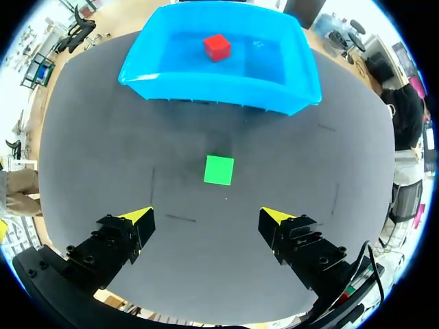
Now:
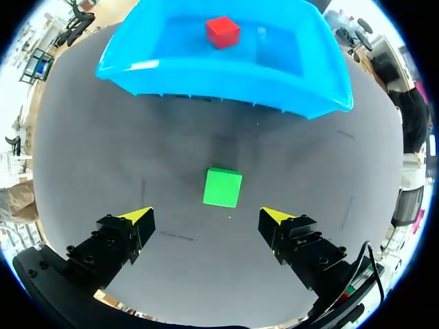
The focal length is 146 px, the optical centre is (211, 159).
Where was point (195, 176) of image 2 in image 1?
[196, 165]
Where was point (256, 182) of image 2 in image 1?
[248, 169]
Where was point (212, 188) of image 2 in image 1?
[211, 170]
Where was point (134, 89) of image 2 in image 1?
[147, 94]
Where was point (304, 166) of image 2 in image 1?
[289, 155]
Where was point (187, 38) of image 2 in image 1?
[188, 52]
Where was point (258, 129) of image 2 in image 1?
[247, 125]
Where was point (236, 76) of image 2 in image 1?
[226, 84]
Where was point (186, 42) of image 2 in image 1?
[187, 56]
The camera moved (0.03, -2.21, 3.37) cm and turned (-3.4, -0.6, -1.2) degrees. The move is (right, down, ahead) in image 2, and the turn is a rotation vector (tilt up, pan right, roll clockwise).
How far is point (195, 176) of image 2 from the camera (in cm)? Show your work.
Match in image 1: (196, 165)
Lens distortion: small
With the camera's turn undone = (196, 165) rotated by (3.4, 0.6, 1.2) degrees = (198, 156)
Parallax in y = 156 − 176 = -20 px
Pixels from centre = 156 − 159 = -3 px
Depth = (focal length × move down − pixels from centre × move ahead) ÷ parallax = (146 × (-2.21) − (-3) × 3.37) ÷ (-20) = (-322.66 − (-10.11)) ÷ (-20) = -312.55 ÷ (-20) = 15.6 cm
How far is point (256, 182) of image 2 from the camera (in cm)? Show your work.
Match in image 1: (248, 169)
Lens distortion: small
With the camera's turn undone = (248, 169) rotated by (3.4, 0.6, 1.2) degrees = (249, 161)
Parallax in y = 161 − 182 = -21 px
Pixels from centre = 161 − 159 = 2 px
Depth = (focal length × move down − pixels from centre × move ahead) ÷ parallax = (146 × (-2.21) − 2 × 3.37) ÷ (-21) = (-322.66 − 6.74) ÷ (-21) = -329.4 ÷ (-21) = 15.7 cm
